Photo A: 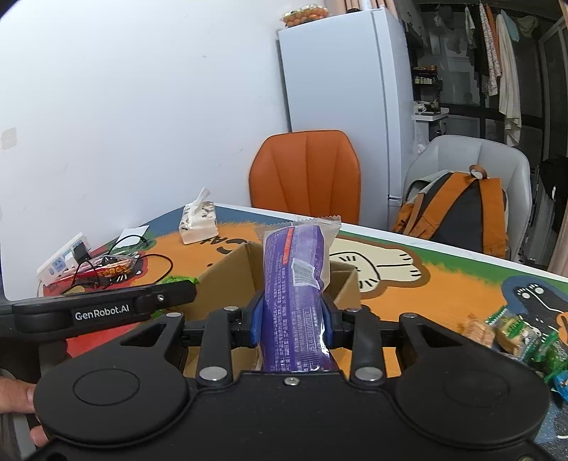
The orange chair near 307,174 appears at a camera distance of 1118 millimeters.
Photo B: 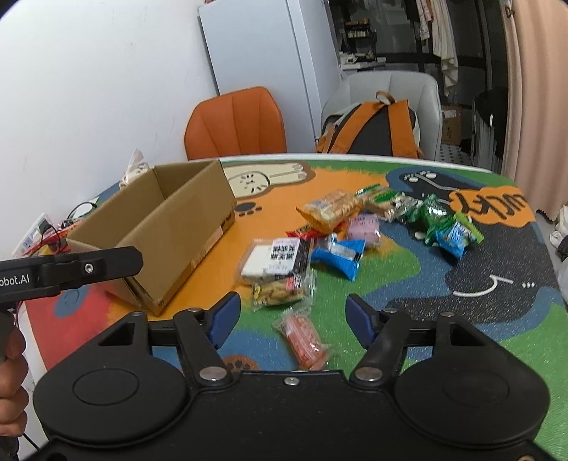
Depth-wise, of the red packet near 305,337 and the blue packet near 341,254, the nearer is the red packet.
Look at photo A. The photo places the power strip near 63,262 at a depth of 503 millimeters.
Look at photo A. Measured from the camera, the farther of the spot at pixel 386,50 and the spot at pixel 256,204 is the spot at pixel 256,204.
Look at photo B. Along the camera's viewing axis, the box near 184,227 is 287 millimeters out.
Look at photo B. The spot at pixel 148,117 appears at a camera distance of 917 millimeters.
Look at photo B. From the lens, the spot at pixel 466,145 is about 2172 millimeters away.
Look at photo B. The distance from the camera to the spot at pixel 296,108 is 1112 millimeters.
